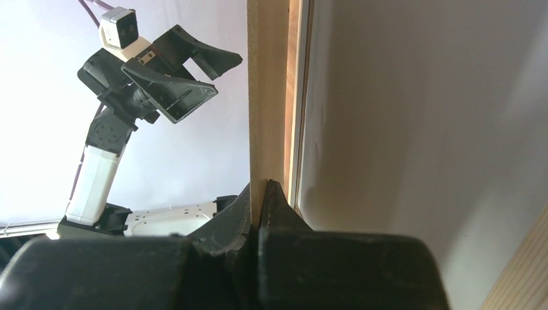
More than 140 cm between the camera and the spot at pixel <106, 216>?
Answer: No
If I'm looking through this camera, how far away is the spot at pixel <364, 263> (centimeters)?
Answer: About 3.1 cm
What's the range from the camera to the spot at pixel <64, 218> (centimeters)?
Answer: About 53.4 cm
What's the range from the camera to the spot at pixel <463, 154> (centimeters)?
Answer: About 14.5 cm
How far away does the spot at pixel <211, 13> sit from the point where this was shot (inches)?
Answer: About 26.3 in
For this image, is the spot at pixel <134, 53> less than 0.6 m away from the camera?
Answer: Yes
